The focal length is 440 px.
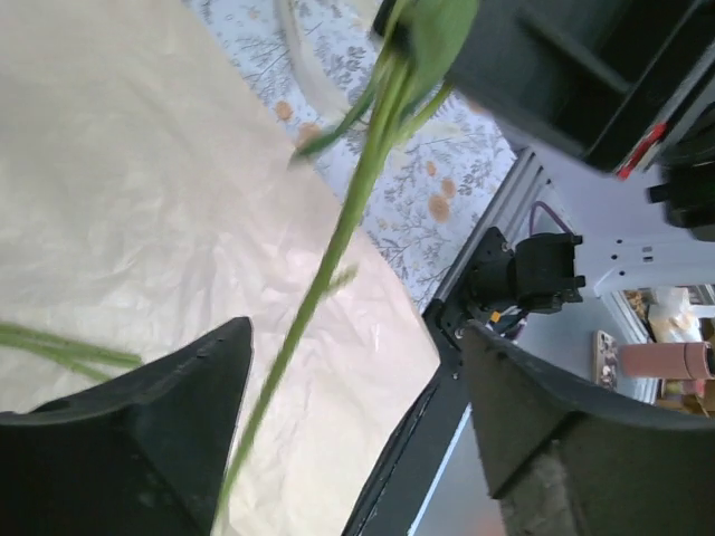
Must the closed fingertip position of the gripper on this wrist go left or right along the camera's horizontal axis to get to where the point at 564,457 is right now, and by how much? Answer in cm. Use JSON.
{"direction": "right", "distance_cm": 3.7}

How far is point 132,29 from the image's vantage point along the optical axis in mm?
374

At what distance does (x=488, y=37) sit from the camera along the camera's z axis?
112mm

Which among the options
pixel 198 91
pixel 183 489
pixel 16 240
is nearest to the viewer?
pixel 183 489

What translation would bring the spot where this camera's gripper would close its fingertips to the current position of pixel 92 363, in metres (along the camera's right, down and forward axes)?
(-0.193, 0.047, 0.166)

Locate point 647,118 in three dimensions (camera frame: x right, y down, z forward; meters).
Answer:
(0.088, -0.047, 0.131)

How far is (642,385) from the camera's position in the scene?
85.8cm

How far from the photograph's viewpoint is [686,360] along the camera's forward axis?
29.55 inches

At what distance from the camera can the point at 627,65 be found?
131mm

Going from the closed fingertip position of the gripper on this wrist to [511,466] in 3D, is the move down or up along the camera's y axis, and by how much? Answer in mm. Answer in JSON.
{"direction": "down", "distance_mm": 25}

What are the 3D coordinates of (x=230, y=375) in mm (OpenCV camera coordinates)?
(-37, 30, 125)

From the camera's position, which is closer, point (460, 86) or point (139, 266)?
point (460, 86)

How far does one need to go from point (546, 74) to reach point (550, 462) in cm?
10.9

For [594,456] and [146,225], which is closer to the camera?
[594,456]

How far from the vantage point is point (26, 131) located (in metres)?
0.31

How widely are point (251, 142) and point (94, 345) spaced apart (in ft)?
0.75

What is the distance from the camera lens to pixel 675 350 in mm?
770

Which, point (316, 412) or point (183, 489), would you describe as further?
point (316, 412)

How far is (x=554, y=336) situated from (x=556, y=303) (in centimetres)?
24.1

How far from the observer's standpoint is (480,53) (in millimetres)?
114

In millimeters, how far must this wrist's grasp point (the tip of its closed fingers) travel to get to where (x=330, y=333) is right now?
294

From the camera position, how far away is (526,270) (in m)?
0.50

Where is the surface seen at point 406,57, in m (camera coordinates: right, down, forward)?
(0.011, -0.052, 0.104)

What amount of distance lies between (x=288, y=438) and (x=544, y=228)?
56.4cm

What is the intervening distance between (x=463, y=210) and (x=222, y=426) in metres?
0.55

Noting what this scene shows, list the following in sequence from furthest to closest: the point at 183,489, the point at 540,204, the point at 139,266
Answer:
the point at 540,204, the point at 139,266, the point at 183,489

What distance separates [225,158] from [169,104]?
64 mm
